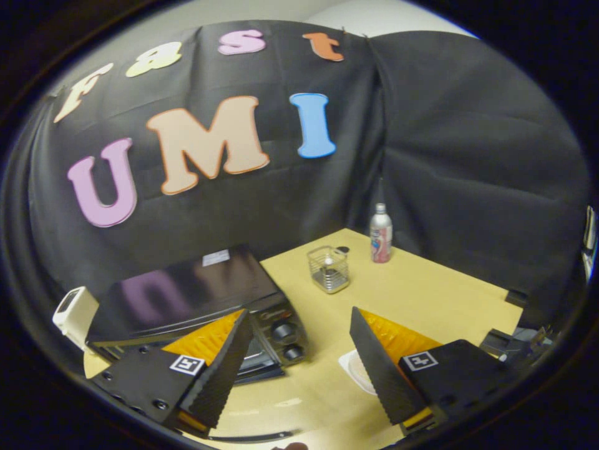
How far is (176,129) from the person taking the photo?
0.464m

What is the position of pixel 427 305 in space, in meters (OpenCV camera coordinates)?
(0.275, 0.195, 0.345)

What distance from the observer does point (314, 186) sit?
0.754 m

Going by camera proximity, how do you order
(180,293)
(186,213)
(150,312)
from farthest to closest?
(186,213) > (180,293) > (150,312)

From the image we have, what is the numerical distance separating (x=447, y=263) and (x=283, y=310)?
883mm

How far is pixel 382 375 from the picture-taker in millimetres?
63

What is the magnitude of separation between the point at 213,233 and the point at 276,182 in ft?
0.938

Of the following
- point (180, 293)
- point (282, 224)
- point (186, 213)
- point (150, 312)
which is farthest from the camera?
point (282, 224)

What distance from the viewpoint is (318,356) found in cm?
28.2

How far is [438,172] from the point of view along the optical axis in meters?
0.664

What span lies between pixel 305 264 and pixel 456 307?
0.437 m

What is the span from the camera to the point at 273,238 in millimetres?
734

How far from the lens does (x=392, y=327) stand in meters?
0.097

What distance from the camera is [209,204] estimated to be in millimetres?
593

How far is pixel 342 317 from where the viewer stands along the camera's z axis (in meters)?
0.367

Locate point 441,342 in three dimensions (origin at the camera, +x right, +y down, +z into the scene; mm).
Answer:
(260, 242, 243)

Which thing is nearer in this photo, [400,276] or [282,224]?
[400,276]

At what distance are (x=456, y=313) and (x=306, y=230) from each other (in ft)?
1.994

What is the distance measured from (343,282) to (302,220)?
37.6 cm

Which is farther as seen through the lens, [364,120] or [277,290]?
[364,120]

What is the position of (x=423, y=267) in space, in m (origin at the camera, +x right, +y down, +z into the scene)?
(0.340, 0.129, 0.477)

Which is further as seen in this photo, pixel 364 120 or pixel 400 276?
pixel 364 120

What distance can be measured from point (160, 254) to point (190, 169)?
0.329 meters
